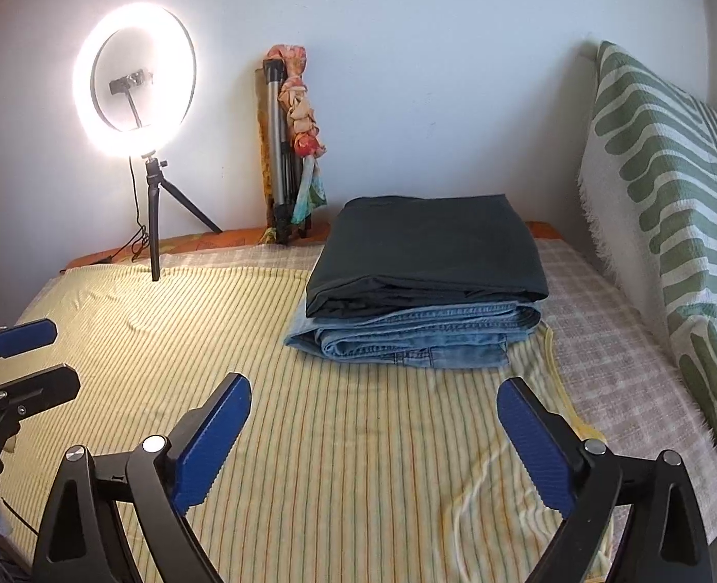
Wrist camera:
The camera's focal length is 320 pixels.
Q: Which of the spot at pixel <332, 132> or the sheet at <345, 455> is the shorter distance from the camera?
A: The sheet at <345, 455>.
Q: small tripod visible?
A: Yep.
